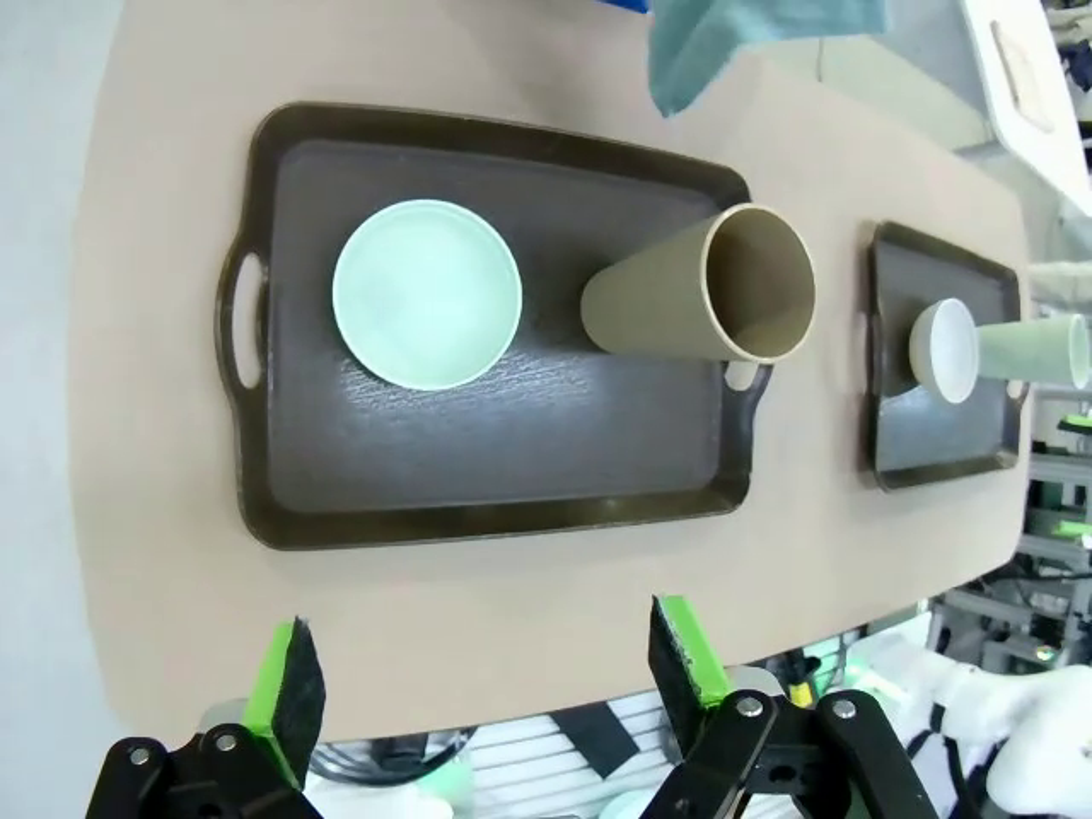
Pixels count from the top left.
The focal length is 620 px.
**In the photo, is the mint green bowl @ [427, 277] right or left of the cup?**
left

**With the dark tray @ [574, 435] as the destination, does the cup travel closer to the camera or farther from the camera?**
farther

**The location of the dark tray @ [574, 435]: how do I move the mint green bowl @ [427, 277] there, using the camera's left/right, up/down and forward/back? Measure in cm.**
right by 10.1 centimeters, down by 10.6 centimeters, forward by 5.8 centimeters

